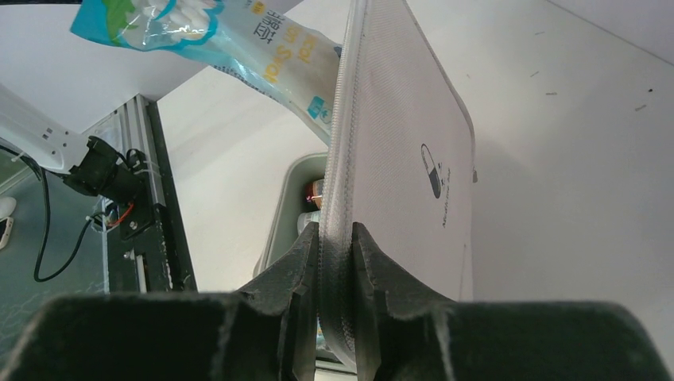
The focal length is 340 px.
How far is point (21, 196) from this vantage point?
0.809m

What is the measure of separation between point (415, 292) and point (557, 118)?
0.464m

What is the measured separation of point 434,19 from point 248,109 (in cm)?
38.0

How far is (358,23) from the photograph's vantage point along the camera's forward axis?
6.90 inches

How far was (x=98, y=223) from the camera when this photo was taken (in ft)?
2.154

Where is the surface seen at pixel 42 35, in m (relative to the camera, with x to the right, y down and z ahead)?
(-0.591, -0.309, 0.673)

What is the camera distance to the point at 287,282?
0.275ft

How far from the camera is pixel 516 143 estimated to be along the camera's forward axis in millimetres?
445

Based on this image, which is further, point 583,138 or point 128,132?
point 128,132

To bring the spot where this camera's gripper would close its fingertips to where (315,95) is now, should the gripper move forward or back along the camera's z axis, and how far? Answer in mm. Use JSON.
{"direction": "forward", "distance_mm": 33}

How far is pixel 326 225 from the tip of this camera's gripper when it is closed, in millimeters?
25

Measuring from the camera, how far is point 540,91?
46.4cm

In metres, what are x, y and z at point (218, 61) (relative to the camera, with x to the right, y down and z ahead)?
(-0.064, -0.068, 0.178)

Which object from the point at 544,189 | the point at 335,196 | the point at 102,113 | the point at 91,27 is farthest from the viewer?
the point at 102,113

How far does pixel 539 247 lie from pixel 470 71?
0.286 metres

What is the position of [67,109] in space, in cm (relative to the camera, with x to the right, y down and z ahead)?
(-64.0, -19.2, 79.2)

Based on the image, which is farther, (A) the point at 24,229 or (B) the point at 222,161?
(A) the point at 24,229

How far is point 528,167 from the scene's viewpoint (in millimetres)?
424

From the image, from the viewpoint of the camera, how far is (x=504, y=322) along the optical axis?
0.106 ft

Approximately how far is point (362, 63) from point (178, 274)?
1.669ft

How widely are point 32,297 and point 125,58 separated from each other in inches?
20.70

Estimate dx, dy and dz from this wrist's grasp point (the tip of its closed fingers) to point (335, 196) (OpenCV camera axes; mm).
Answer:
(0, -15, -21)

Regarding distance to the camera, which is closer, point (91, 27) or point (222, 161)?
point (91, 27)

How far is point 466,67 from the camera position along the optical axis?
1.729 feet

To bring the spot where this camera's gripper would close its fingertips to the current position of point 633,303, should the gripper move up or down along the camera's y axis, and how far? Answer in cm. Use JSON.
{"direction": "down", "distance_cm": 9.3}

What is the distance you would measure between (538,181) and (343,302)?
1.258 feet

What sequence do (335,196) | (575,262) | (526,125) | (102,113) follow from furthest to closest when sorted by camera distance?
1. (102,113)
2. (526,125)
3. (575,262)
4. (335,196)
